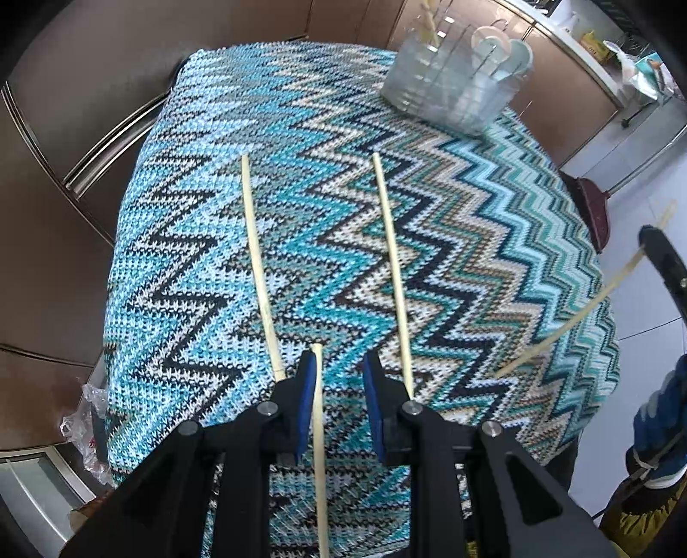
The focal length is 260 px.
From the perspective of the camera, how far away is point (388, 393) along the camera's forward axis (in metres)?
0.090

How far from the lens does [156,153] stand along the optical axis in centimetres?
16.9

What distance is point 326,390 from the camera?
5.67 inches

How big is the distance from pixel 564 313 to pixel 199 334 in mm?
330

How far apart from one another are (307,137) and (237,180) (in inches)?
2.96

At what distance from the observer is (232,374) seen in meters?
0.135

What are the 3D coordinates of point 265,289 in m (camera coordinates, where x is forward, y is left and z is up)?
(0.155, 0.045, 0.000)

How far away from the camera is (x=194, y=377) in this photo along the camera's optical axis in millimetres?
130

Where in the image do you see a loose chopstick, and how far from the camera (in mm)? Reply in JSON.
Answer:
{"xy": [318, 429], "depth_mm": 135}

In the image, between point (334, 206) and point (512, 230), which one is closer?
point (334, 206)

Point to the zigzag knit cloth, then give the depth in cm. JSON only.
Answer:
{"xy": [471, 258], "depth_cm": 19.6}

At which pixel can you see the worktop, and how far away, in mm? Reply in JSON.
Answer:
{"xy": [181, 241], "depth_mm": 153}

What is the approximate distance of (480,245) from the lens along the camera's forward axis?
7.99 inches

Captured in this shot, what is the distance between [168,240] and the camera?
151mm

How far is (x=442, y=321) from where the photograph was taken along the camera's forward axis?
0.565ft

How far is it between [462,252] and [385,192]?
0.078 metres

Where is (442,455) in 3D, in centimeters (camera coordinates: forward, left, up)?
(5.7, -2.8, -4.5)

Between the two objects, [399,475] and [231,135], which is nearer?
[399,475]

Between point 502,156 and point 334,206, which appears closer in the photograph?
point 334,206

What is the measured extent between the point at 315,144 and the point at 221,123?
95mm
